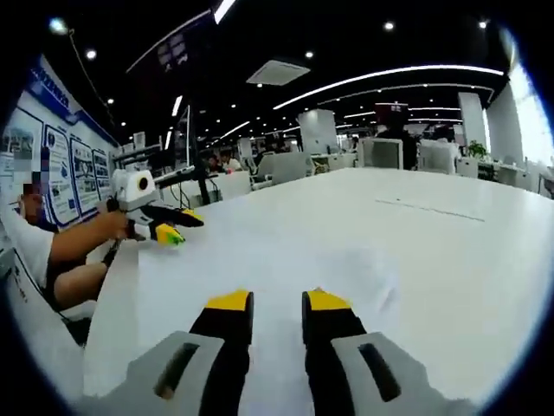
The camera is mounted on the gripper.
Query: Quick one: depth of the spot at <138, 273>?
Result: approx. 21.4cm
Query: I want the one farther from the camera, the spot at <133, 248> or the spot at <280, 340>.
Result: the spot at <133, 248>
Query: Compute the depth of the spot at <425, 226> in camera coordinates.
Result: approx. 21.9cm
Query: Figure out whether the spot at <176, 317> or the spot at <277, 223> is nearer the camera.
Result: the spot at <176, 317>
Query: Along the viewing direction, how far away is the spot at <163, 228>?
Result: approx. 25.1cm
